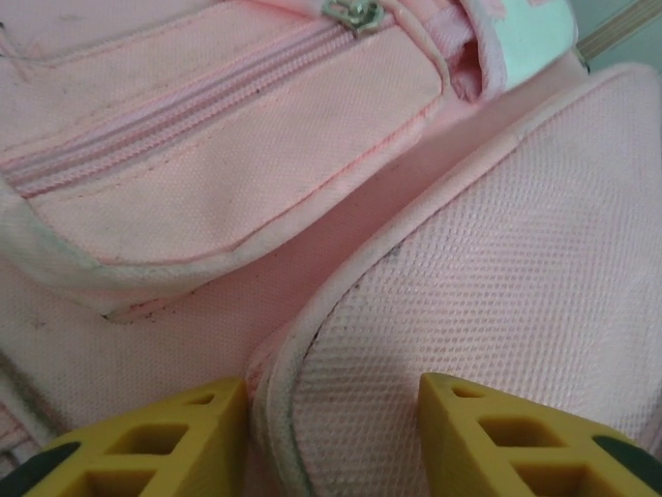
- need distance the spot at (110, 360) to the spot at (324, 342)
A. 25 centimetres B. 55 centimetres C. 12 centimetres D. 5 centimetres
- D.
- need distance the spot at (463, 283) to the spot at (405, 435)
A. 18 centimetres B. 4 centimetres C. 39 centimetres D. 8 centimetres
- B.
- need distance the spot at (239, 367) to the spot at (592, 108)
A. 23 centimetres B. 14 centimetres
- B.
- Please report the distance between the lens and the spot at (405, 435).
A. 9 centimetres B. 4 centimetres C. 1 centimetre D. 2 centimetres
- A.
